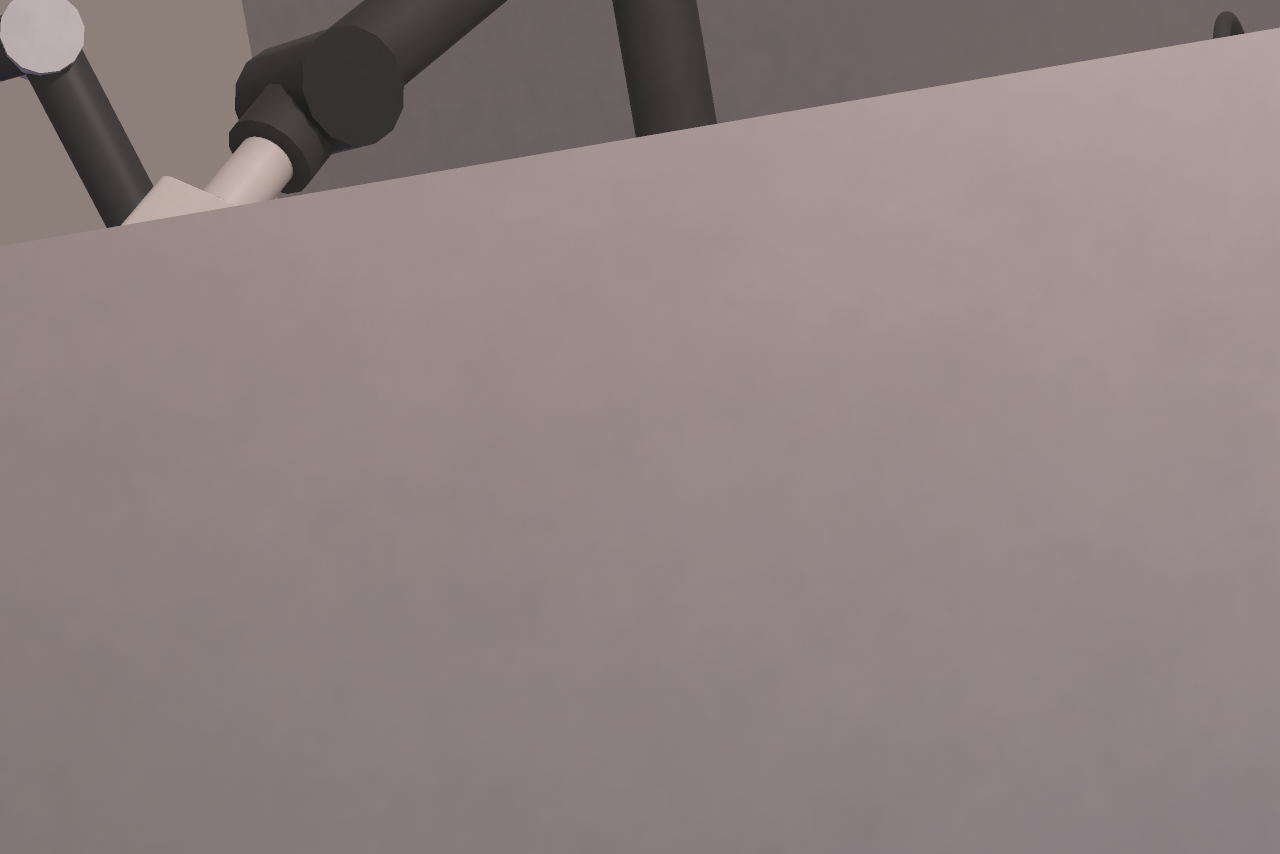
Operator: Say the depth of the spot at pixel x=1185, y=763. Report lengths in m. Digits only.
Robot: 0.96
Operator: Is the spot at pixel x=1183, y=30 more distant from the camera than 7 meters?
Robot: no
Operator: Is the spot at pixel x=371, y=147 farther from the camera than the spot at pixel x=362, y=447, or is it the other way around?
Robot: spot at pixel x=371, y=147
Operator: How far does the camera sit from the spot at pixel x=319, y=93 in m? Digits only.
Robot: 1.48
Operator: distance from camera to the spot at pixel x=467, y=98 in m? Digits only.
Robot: 6.30
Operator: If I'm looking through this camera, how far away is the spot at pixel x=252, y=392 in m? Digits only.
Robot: 0.96
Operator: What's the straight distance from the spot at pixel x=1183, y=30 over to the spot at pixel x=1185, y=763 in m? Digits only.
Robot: 4.14
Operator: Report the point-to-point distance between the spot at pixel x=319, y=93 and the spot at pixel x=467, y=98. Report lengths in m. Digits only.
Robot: 4.88
